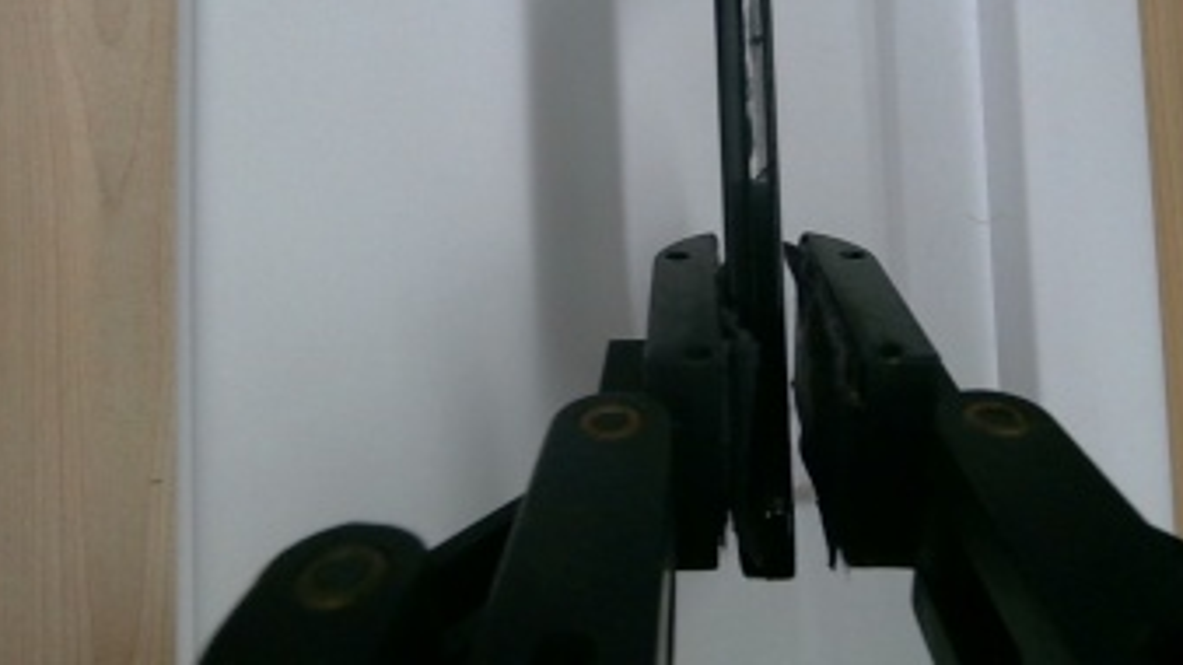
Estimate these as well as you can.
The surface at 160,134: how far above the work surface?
0.000 m

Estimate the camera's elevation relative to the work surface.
0.263 m

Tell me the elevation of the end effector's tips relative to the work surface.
0.158 m

